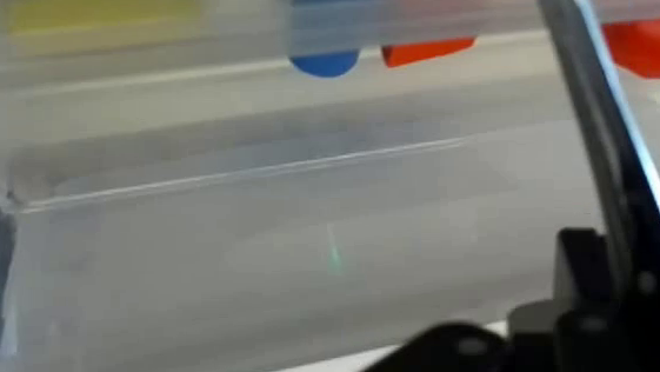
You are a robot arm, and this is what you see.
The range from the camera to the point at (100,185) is 0.362 meters.
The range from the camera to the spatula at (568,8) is 0.139 meters.
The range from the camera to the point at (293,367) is 0.287 meters.
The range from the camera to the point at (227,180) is 0.377 meters.
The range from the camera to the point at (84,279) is 0.336 meters.
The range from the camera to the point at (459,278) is 0.333 meters.
